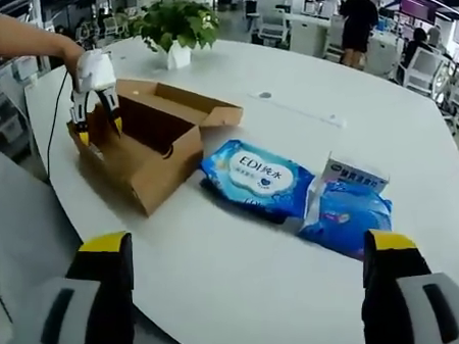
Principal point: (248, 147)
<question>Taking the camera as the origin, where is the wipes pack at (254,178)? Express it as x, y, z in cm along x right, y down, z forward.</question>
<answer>1.1, 5.9, 33.8</answer>
